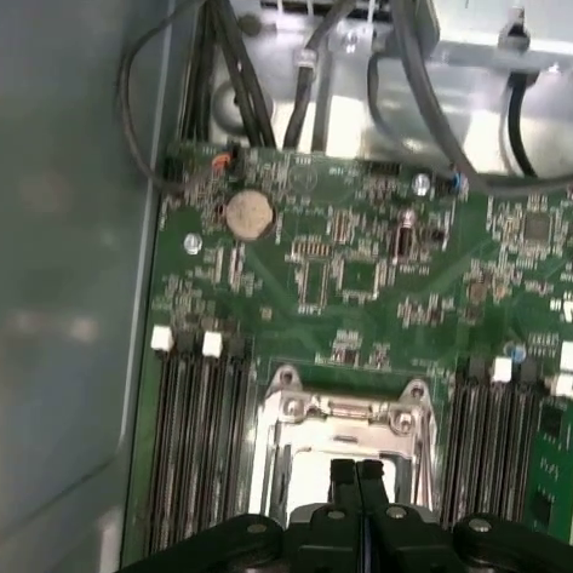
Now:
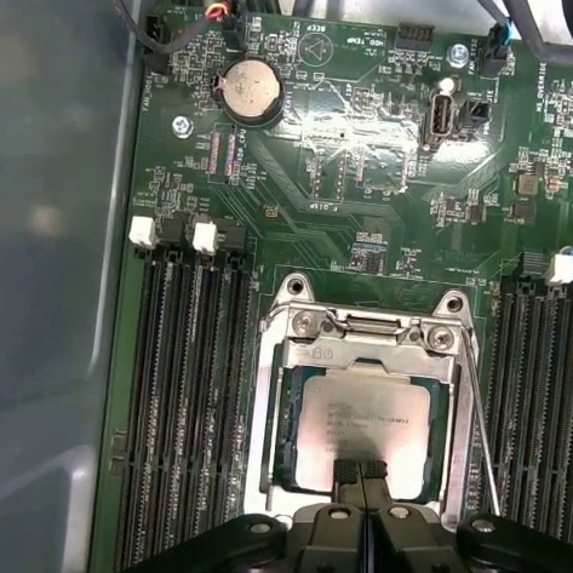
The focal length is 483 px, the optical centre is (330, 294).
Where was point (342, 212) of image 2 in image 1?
[324, 314]
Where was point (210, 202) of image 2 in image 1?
[215, 305]
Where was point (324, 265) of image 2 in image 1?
[309, 358]
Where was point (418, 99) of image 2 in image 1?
[388, 220]
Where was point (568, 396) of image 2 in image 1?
[510, 467]
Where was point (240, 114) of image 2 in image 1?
[240, 236]
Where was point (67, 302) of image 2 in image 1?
[102, 400]
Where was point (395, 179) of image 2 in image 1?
[369, 287]
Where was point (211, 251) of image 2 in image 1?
[217, 355]
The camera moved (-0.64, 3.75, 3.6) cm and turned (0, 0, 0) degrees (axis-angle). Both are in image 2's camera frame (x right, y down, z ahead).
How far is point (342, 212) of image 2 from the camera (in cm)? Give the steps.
In image 1: (324, 314)
Lens distortion: small
Without the rotation = (324, 314) rotated by (0, 0, 0) degrees = (324, 314)
Parallax in y = 314 − 212 = 102 px
Pixels from centre = 314 − 294 = 20 px
Depth = (focal length × move down − pixels from centre × move ahead) ÷ parallax = (483 × 3.75 − 20 × 3.6) ÷ 102 = (1811.25 − 72) ÷ 102 = 1739.25 ÷ 102 = 17.1 cm
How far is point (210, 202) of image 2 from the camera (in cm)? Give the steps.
In image 1: (215, 305)
Lens distortion: small
Without the rotation = (215, 305) rotated by (0, 0, 0) degrees = (215, 305)
Parallax in y = 305 − 202 = 103 px
Pixels from centre = 305 − 294 = 11 px
Depth = (focal length × move down − pixels from centre × move ahead) ÷ parallax = (483 × 3.75 − 11 × 3.6) ÷ 103 = (1811.25 − 39.6) ÷ 103 = 1771.65 ÷ 103 = 17.2 cm
